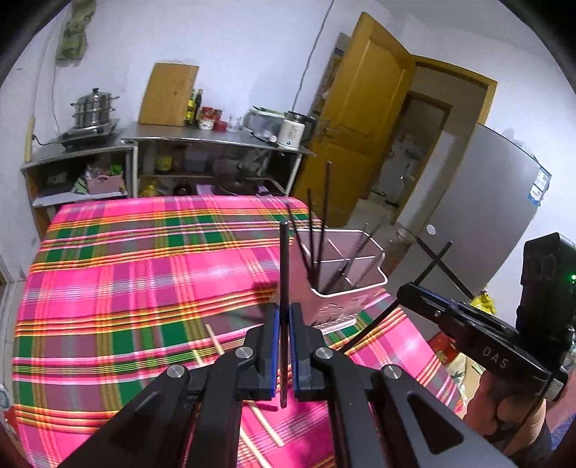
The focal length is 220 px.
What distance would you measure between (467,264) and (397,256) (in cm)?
142.8

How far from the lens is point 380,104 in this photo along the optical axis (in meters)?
1.412

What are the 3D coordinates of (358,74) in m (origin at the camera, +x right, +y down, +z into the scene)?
(0.527, -1.276, 1.143)

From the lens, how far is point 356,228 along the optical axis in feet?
7.858

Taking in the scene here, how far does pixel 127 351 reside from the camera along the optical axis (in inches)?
8.55

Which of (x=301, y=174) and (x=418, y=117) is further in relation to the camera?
(x=418, y=117)

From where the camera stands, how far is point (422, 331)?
3.553 ft

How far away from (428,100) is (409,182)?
5.410 ft

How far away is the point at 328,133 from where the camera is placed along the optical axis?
1.418 metres

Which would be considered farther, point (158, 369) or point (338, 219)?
point (338, 219)

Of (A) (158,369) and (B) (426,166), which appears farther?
(B) (426,166)

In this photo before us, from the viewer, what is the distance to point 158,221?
0.439 meters

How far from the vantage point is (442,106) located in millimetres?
1934

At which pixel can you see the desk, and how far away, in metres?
(126, 270), 0.311 metres

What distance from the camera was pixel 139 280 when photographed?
31.0cm

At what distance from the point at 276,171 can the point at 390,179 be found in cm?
267.7

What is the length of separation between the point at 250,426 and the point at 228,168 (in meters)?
1.562

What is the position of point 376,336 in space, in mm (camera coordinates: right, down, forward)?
(173, 159, 373)
